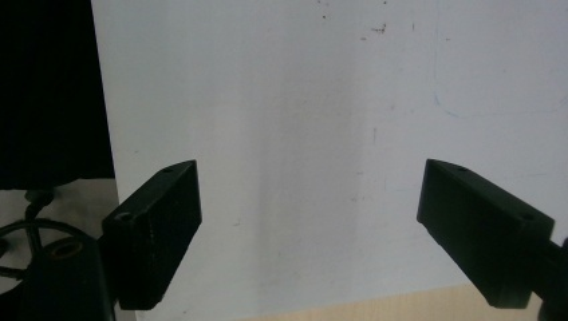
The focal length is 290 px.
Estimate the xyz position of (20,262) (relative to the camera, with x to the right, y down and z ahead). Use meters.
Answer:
(-0.719, 0.281, 0.792)

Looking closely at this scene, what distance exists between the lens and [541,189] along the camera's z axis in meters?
0.337

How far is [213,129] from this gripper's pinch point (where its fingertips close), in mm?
163

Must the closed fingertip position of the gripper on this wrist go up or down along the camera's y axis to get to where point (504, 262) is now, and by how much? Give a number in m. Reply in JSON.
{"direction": "down", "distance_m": 0.018}

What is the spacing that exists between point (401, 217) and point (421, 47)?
6.76 inches

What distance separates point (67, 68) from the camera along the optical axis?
29.0 cm

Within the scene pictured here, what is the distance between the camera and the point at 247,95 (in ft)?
0.838

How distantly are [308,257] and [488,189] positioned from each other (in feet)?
0.783

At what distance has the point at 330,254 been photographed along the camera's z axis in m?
0.300

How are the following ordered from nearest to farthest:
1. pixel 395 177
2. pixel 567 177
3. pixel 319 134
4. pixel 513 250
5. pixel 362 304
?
pixel 513 250 < pixel 319 134 < pixel 395 177 < pixel 362 304 < pixel 567 177

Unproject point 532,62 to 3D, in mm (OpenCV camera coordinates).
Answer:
(261, -103, 303)

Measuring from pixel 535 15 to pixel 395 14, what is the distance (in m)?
0.154

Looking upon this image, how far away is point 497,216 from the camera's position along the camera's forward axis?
0.070 metres

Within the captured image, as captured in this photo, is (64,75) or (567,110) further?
(567,110)

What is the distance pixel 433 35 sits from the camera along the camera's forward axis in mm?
277

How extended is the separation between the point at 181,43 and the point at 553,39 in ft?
1.223

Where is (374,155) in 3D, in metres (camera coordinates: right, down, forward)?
(0.090, -0.004, 0.289)

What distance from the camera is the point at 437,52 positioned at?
0.281m

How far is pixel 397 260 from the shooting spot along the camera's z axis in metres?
0.317

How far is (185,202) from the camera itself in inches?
3.51

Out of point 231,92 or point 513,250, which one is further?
point 231,92

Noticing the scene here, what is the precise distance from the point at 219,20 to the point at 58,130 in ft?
0.734

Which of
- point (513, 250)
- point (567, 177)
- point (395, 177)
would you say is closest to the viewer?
point (513, 250)

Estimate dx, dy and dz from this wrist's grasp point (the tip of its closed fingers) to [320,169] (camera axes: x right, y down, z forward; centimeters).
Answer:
(2.7, 0.2, 16.9)

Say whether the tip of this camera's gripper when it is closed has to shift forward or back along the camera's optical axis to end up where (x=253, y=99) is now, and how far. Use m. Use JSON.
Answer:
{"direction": "forward", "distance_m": 0.145}

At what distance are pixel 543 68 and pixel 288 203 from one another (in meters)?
0.306

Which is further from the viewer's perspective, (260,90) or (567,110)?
(567,110)
